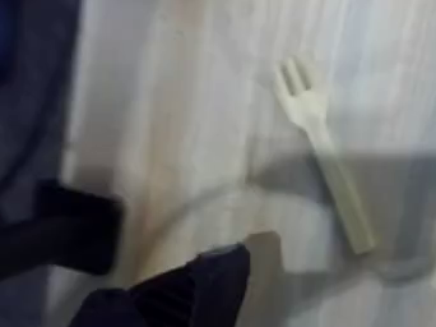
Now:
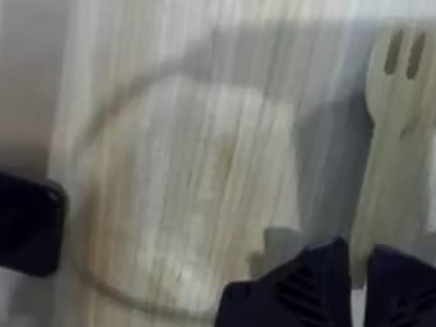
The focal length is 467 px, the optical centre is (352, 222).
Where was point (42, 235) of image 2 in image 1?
[106, 239]
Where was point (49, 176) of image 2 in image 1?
[112, 191]
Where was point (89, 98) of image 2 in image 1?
[145, 127]
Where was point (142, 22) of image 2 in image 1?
[184, 67]
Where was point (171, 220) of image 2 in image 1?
[206, 218]
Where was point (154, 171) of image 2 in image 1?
[193, 179]
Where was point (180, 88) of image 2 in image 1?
[211, 112]
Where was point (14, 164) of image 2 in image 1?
[87, 184]
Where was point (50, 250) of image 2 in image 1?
[111, 251]
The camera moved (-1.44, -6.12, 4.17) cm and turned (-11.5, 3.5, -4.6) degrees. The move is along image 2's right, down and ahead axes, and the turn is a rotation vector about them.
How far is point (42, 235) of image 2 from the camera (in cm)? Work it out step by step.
Match in image 1: (106, 239)
Lens distortion: small
Corrected for the turn = (106, 239) rotated by (11.5, -3.5, 4.6) degrees = (67, 121)
Shift in y = 121 - 235 = -114 px
Pixels from centre = 121 - 222 = -101 px
Depth = (focal length * move down - pixels from centre * move ahead) / shift = (467 * (-6.12) - (-101) * 4.17) / (-114) = (-2858.04 - (-421.17)) / (-114) = -2436.87 / (-114) = 21.4 cm
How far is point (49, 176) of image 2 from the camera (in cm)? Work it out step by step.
Match in image 1: (112, 191)
Lens distortion: small
Corrected for the turn = (112, 191) rotated by (11.5, -3.5, 4.6) degrees = (72, 69)
Shift in y = 69 - 176 = -107 px
Pixels from centre = 69 - 222 = -153 px
Depth = (focal length * move down - pixels from centre * move ahead) / shift = (467 * (-6.12) - (-153) * 4.17) / (-107) = (-2858.04 - (-638.01)) / (-107) = -2220.03 / (-107) = 20.7 cm
